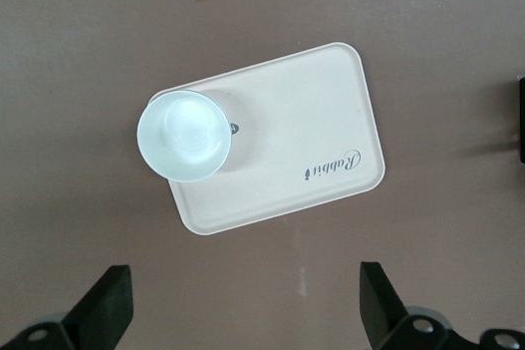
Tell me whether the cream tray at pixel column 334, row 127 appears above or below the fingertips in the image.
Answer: In the image, the cream tray at pixel column 334, row 127 is above the fingertips.
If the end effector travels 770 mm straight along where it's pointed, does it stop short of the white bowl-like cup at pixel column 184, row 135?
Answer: no
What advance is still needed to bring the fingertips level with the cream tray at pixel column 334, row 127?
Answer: 0.393 m along the approach axis.
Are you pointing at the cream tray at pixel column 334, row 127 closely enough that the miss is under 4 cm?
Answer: no
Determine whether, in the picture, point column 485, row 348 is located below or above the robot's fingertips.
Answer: Point column 485, row 348 appears below the robot's fingertips in the picture.
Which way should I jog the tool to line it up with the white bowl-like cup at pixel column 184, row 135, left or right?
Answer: From what I can see, left.
